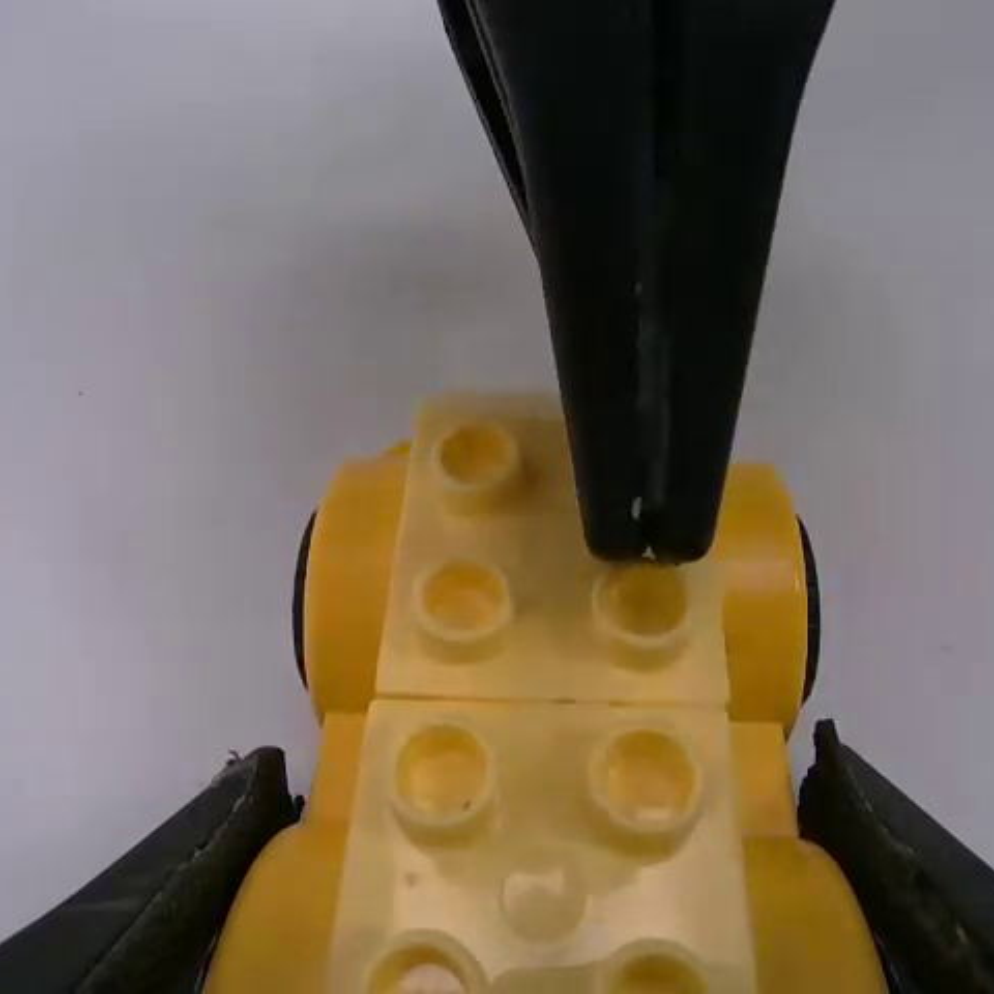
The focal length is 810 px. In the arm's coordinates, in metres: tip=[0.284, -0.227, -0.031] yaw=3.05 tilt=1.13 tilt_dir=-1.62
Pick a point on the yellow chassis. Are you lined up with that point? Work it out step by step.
Yellow chassis: at (551, 732)
Going straight down, the gripper lands at: (531, 798)
Gap right in the picture ≈ 0.004 m
Gap up in the picture ≈ -0.005 m (measured in the arm's xy plane; from this camera angle, the point appears above the landing spot)
Picture right, in the arm's axes = (cos(yaw), sin(yaw)) = (cos(3.05), sin(3.05)) = (-0.996, 0.091)
Picture up, in the arm's axes = (-sin(yaw), cos(yaw)) = (-0.091, -0.996)
Move = gap right × picture right + gap up × picture up = 0.004 × (-0.996, 0.091) + (-0.005) × (-0.091, -0.996) = (-0.004, 0.005) m
New position = tip + move = (0.284, -0.227) + (-0.004, 0.005) = (0.280, -0.222) m
Distance to move = √((-0.004)² + 0.005²) = 0.006 m
Lined up (within 0.02 m)? 0.006 < 0.02, so yes
